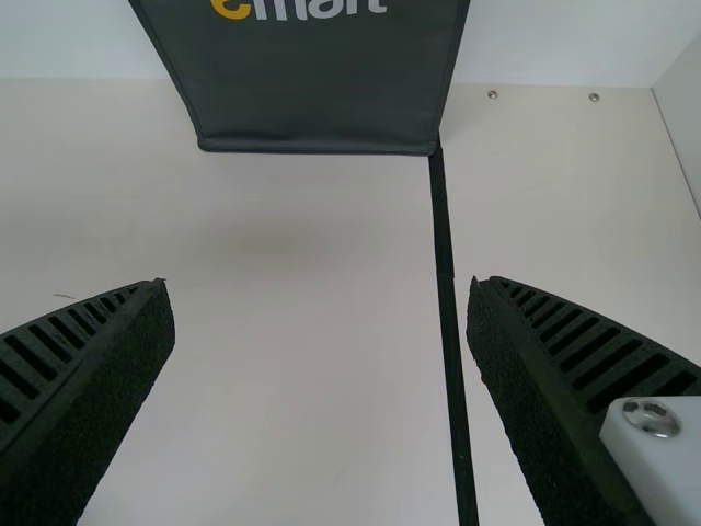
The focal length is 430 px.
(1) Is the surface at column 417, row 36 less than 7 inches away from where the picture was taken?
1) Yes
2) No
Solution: 2)
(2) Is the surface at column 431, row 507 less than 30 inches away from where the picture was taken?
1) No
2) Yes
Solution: 2)
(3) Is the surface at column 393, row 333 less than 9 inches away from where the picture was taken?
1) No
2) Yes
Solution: 1)
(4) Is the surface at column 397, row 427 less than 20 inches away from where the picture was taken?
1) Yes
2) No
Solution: 1)
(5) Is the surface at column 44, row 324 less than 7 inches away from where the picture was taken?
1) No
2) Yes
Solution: 2)
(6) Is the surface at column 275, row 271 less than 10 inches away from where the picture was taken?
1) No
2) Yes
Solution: 1)
